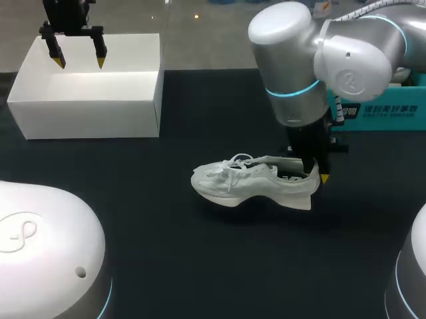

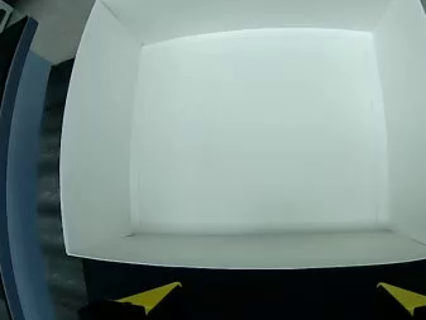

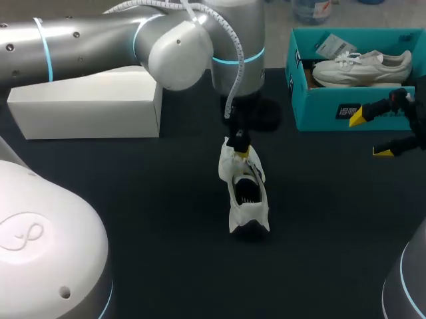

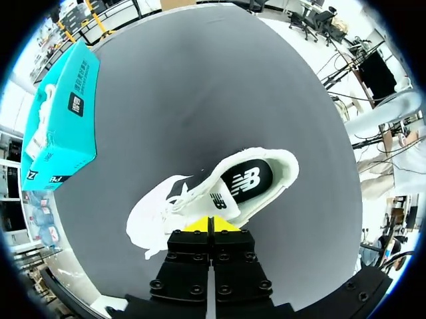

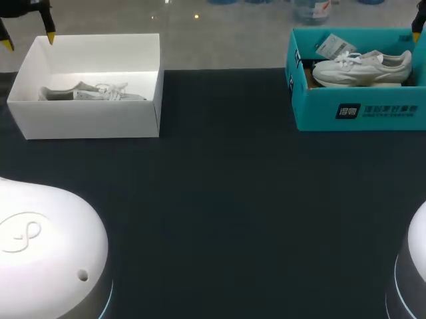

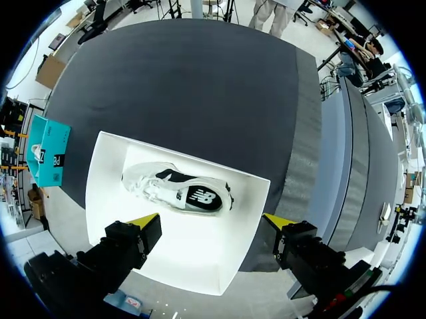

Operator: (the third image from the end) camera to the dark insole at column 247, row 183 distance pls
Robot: 21.6 cm.
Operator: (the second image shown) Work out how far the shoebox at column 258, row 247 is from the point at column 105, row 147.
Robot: Close to 22.8 cm.
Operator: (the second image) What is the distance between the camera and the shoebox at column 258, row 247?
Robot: About 26.2 cm.
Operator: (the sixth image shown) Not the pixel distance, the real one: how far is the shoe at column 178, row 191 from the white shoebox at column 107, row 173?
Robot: I get 21.4 cm.
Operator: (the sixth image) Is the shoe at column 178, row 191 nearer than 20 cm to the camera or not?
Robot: Nope.
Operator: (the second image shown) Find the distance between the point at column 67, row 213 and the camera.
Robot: 25.1 cm from the camera.
